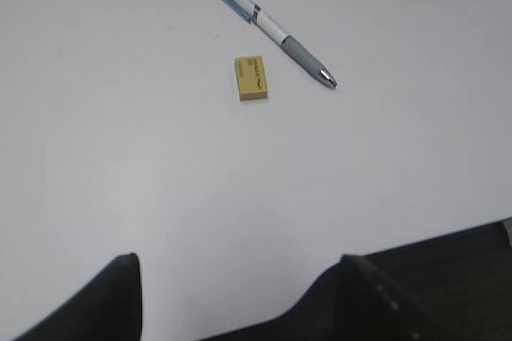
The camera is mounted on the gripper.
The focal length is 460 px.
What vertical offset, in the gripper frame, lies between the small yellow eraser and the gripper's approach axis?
Up 0.8 centimetres
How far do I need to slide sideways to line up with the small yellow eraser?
Right 1.4 centimetres
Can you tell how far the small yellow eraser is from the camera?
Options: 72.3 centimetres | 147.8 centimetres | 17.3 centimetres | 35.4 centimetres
35.4 centimetres
